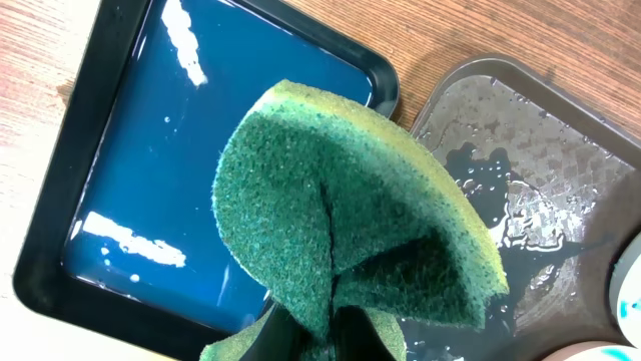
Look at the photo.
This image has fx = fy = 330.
- what is the distance from camera to the point at (288,14) minus the distance to the point at (277,114)
- 14.0 centimetres more distance.
- depth of the point at (435,60)
- Around 25.0 centimetres.
- What distance is the point at (323,149) from the camera at?
- Roughly 7.4 centimetres.
- Does the point at (103,274) or the point at (356,209) sit farther from the camera?
- The point at (103,274) is further.
- Check whether the distance from the camera to the point at (582,68) exceeds 64 centimetres. (yes/no)
- No.
- dist the point at (277,114) to the point at (288,14)?
- roughly 16.9 centimetres
